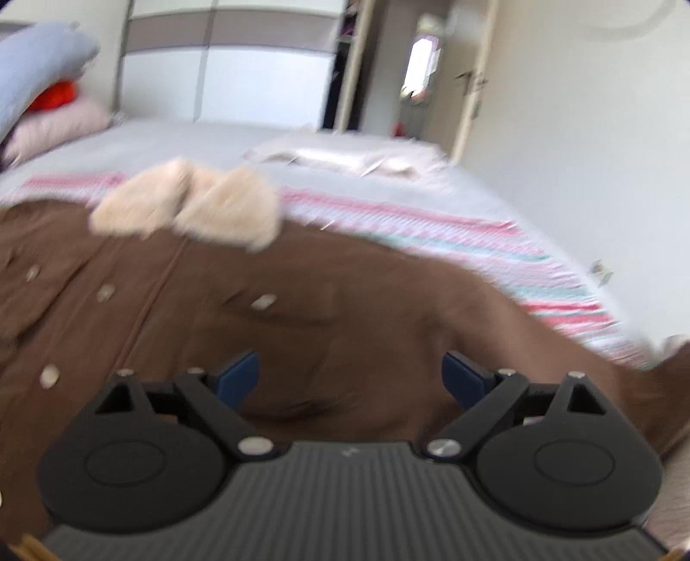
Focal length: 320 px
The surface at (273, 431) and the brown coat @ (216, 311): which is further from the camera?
The brown coat @ (216, 311).
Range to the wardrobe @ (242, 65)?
~170.6 centimeters.
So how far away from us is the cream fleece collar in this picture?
~34.9 centimeters.
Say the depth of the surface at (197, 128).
~106.8 centimeters.
